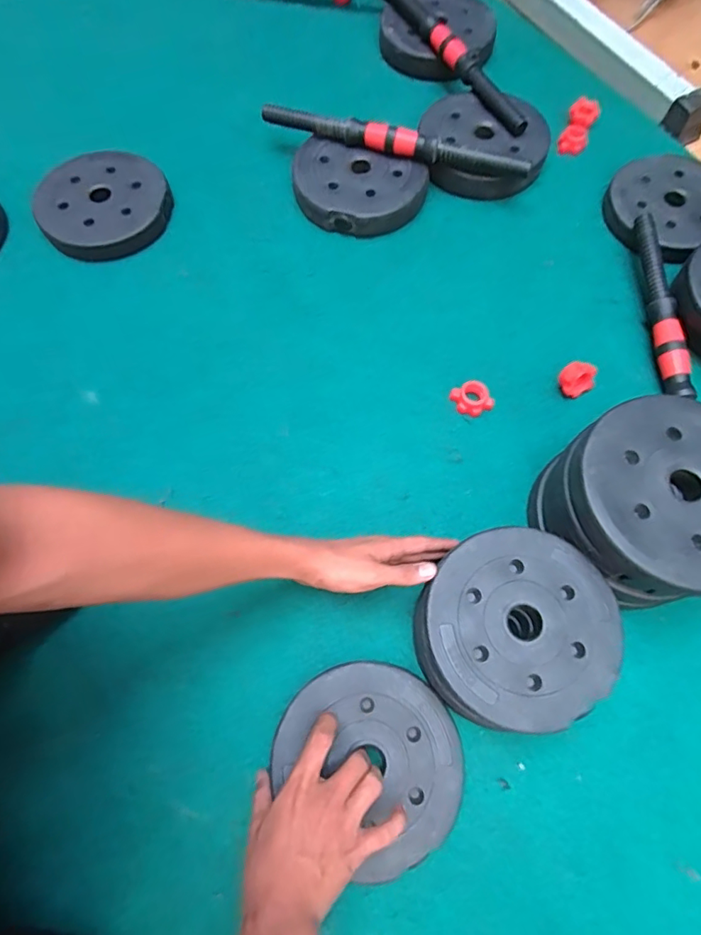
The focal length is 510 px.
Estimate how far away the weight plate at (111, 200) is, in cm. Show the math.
Endpoints: (31, 206), (174, 206)
Physical size ≈ 20.5 cm
Apparent size = 174 - 31 = 143 px
Depth = focal length × physical size / apparent size = 510 × 20.5 / 143 = 73.1 cm
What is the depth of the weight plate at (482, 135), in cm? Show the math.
Endpoints: (419, 131), (550, 131)
Physical size ≈ 19.5 cm
Apparent size = 550 - 419 = 131 px
Depth = focal length × physical size / apparent size = 510 × 19.5 / 131 = 75.9 cm
